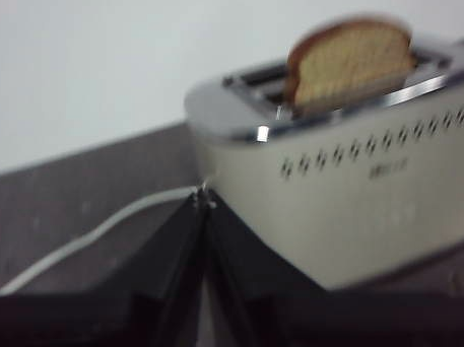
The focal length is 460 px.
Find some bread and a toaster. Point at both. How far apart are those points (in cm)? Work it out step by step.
Bread: at (352, 55), depth ≈ 33.8 cm
Toaster: at (356, 188), depth ≈ 34.8 cm
Offset in the image plane ≈ 9.9 cm
Depth offset = 34.8 − 33.8 = 1.0 cm
Total distance = √(offset in the image plane² + depth offset²) = √(9.9² + 1.0²) = 10.0 cm
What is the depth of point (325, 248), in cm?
36.2
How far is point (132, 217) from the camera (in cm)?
57.8
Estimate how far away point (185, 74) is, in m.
0.796
